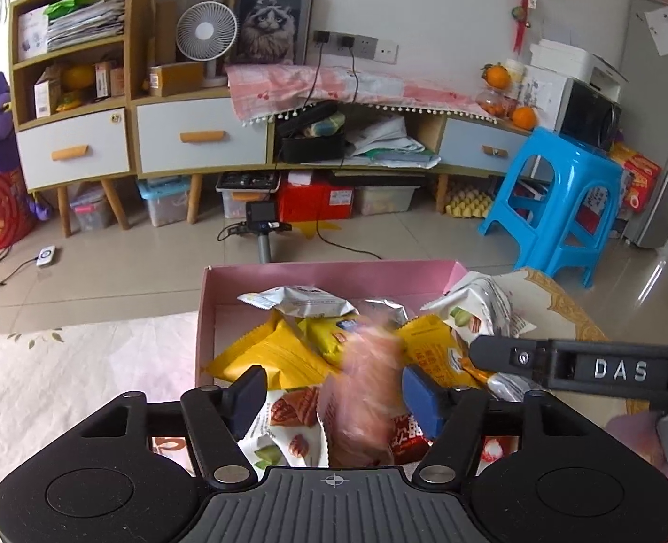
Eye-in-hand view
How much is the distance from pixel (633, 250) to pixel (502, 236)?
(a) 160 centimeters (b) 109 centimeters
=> (b)
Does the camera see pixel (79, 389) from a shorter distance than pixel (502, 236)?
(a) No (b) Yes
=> (b)
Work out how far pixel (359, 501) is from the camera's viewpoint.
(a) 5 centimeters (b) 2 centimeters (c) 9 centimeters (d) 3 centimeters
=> (a)
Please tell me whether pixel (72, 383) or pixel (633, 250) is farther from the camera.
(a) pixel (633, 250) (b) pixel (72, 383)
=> (a)
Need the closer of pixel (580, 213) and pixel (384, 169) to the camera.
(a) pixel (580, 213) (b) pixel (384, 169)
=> (b)
